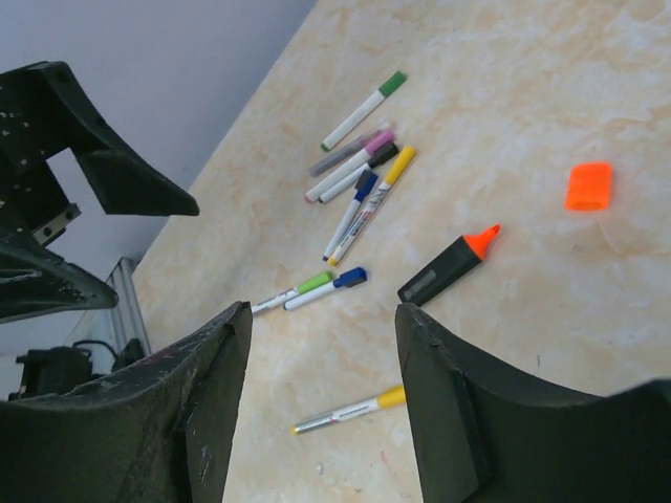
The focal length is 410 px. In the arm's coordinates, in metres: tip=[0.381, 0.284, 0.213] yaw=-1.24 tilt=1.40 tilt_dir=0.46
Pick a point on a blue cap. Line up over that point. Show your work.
Blue cap: pixel (354, 277)
Going straight down, the gripper lands at: (495, 387)
Error right in the picture ~ -0.108 m
Error up in the picture ~ 0.109 m
Picture right, in the arm's axes = (cos(yaw), sin(yaw)) = (cos(-1.24), sin(-1.24)) = (0.325, -0.946)
Picture up, in the arm's axes = (-sin(yaw), cos(yaw)) = (0.946, 0.325)
Move = error right * picture right + error up * picture up = -0.108 * (0.325, -0.946) + 0.109 * (0.946, 0.325) = (0.068, 0.138) m
New position = tip + move = (0.381, 0.284) + (0.068, 0.138) = (0.449, 0.422) m
Length of the move = sqrt(0.068**2 + 0.138**2) = 0.154 m
Lined up before moving (within 0.02 m)? 0.154 >= 0.02, so no
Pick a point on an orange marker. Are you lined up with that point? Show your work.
Orange marker: pixel (467, 252)
Going straight down, the gripper lands at: (495, 387)
Error right in the picture ~ 0.001 m
Error up in the picture ~ 0.098 m
Picture right, in the arm's axes = (cos(yaw), sin(yaw)) = (cos(-1.24), sin(-1.24)) = (0.325, -0.946)
Picture up, in the arm's axes = (-sin(yaw), cos(yaw)) = (0.946, 0.325)
Move = error right * picture right + error up * picture up = 0.001 * (0.325, -0.946) + 0.098 * (0.946, 0.325) = (0.093, 0.031) m
New position = tip + move = (0.381, 0.284) + (0.093, 0.031) = (0.474, 0.315) m
Length of the move = sqrt(0.093**2 + 0.031**2) = 0.098 m
Lined up (within 0.02 m)? 0.098 >= 0.02, so no
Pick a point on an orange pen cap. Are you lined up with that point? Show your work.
Orange pen cap: pixel (588, 194)
Going straight down, the gripper lands at: (495, 387)
Error right in the picture ~ 0.091 m
Error up in the picture ~ 0.116 m
Picture right, in the arm's axes = (cos(yaw), sin(yaw)) = (cos(-1.24), sin(-1.24)) = (0.325, -0.946)
Picture up, in the arm's axes = (-sin(yaw), cos(yaw)) = (0.946, 0.325)
Move = error right * picture right + error up * picture up = 0.091 * (0.325, -0.946) + 0.116 * (0.946, 0.325) = (0.139, -0.048) m
New position = tip + move = (0.381, 0.284) + (0.139, -0.048) = (0.520, 0.236) m
Length of the move = sqrt(0.139**2 + (-0.048)**2) = 0.147 m
Lined up (within 0.02 m)? 0.147 >= 0.02, so no
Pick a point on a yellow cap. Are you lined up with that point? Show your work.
Yellow cap: pixel (409, 152)
Going straight down, the gripper lands at: (495, 387)
Error right in the picture ~ -0.039 m
Error up in the picture ~ 0.223 m
Picture right, in the arm's axes = (cos(yaw), sin(yaw)) = (cos(-1.24), sin(-1.24)) = (0.325, -0.946)
Picture up, in the arm's axes = (-sin(yaw), cos(yaw)) = (0.946, 0.325)
Move = error right * picture right + error up * picture up = -0.039 * (0.325, -0.946) + 0.223 * (0.946, 0.325) = (0.198, 0.109) m
New position = tip + move = (0.381, 0.284) + (0.198, 0.109) = (0.579, 0.393) m
Length of the move = sqrt(0.198**2 + 0.109**2) = 0.226 m
Lined up (within 0.02 m)? 0.226 >= 0.02, so no
